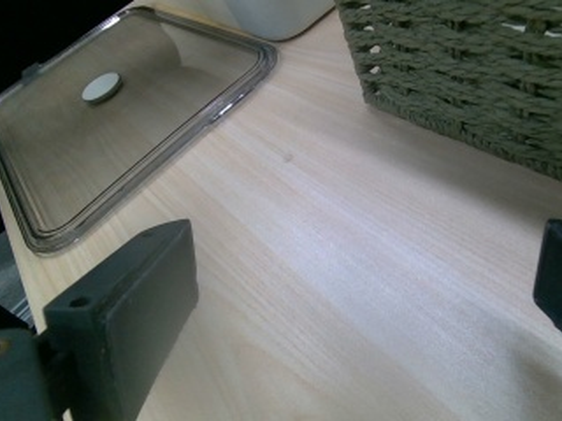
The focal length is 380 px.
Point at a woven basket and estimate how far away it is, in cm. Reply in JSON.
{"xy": [561, 83], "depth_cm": 11.8}
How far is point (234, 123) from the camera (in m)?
0.240
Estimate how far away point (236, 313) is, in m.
0.159
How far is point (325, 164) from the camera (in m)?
0.193
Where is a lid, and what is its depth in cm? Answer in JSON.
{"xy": [108, 109], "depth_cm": 30.9}
